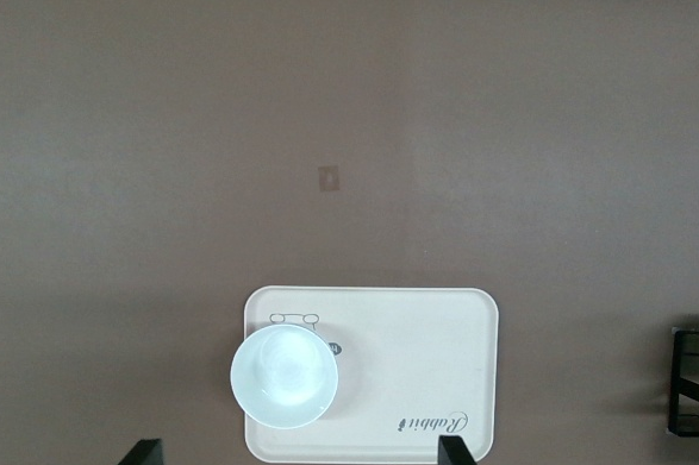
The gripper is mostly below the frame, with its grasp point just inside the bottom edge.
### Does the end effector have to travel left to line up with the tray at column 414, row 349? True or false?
False.

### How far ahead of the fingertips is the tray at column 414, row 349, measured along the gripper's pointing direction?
Approximately 39.5 centimeters.

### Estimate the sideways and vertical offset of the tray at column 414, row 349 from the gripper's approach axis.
11.0 centimeters to the right, then 6.7 centimeters down.

